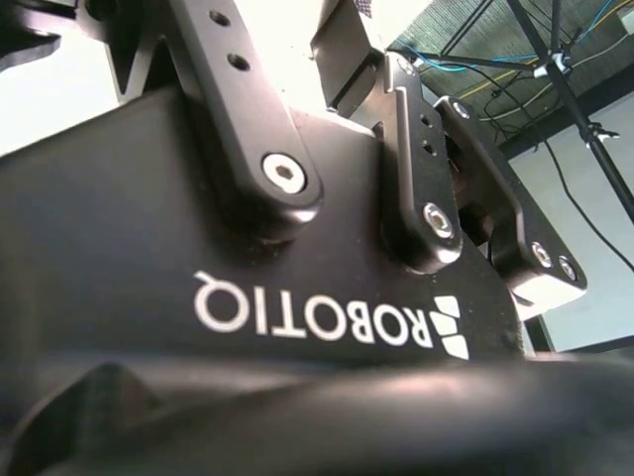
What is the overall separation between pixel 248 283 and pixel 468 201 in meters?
0.09

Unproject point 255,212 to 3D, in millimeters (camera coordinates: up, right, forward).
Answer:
(4, -10, 68)

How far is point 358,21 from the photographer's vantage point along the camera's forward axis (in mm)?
145

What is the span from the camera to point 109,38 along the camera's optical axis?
0.11 meters

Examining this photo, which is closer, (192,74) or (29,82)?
(192,74)

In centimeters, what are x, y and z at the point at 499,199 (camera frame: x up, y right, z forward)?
(1.2, 5.9, 12.5)

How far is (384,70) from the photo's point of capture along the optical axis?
13.0 centimetres

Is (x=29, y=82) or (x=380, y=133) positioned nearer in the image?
(x=380, y=133)

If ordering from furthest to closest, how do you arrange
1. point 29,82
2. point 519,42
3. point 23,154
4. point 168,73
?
1. point 519,42
2. point 29,82
3. point 168,73
4. point 23,154

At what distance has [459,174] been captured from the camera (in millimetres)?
137

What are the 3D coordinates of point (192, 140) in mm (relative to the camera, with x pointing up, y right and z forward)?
(19, -24, 78)

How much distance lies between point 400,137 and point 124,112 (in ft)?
0.22

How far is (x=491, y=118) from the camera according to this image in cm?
154.6

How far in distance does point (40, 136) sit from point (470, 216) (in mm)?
382

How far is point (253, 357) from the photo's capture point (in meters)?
0.06

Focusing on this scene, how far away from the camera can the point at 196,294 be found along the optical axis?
0.06 metres

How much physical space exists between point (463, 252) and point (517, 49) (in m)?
1.37

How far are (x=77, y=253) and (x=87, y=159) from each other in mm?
18

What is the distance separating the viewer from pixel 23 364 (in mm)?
47

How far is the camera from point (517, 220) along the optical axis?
0.12 metres

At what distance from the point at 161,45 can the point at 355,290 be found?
7.1cm

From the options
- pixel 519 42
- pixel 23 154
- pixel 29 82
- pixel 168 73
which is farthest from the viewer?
pixel 519 42

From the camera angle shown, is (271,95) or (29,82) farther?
(29,82)
